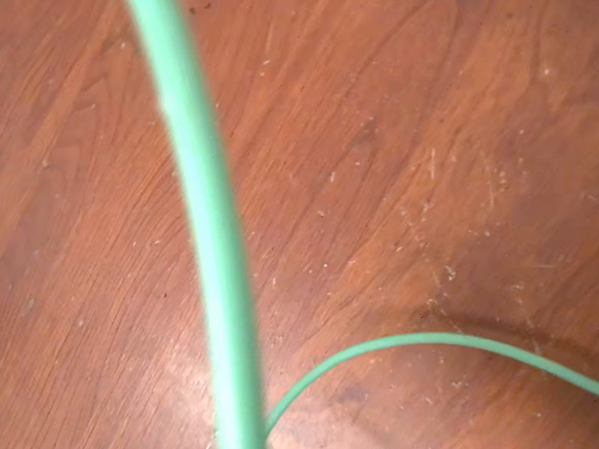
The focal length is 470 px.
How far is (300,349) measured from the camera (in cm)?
18.9

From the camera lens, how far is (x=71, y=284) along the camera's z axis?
0.232 meters

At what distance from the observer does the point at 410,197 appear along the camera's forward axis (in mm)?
184

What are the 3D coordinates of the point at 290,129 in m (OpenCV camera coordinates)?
(-0.006, -0.037, 0.203)

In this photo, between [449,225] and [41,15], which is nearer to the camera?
[449,225]

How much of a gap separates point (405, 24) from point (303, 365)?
0.131 m

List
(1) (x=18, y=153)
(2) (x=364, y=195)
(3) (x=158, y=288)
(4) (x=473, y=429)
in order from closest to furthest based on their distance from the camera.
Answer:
(4) (x=473, y=429), (2) (x=364, y=195), (3) (x=158, y=288), (1) (x=18, y=153)

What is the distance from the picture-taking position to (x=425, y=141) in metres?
0.185

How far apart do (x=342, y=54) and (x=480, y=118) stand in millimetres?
59

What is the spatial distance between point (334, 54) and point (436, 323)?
108 mm

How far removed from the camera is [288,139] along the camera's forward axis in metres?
0.203

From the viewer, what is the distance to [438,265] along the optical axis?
178 mm

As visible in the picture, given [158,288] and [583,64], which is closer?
[583,64]

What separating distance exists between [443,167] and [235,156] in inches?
3.41

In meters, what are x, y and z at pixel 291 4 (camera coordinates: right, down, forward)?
(-0.005, -0.089, 0.211)

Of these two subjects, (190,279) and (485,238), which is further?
(190,279)

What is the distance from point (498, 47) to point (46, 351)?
243 mm

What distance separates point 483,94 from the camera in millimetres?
181

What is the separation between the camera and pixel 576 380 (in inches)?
6.31

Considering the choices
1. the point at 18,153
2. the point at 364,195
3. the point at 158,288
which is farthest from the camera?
the point at 18,153

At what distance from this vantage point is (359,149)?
0.632 feet

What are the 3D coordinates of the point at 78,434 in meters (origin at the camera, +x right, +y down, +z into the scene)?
(-0.111, 0.098, 0.219)

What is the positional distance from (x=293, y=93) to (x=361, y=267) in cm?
7.5
